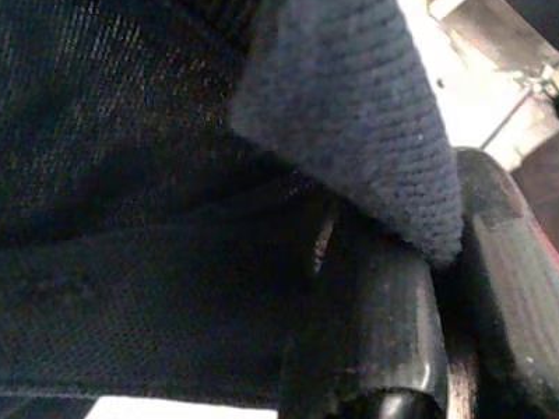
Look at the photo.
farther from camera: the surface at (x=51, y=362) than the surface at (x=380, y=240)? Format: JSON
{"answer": true}
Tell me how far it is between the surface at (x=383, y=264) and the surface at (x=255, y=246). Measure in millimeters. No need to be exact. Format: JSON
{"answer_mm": 39}
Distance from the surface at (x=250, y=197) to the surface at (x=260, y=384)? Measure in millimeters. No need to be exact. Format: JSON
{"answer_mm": 31}
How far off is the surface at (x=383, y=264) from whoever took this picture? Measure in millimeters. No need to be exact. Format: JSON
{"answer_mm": 60}
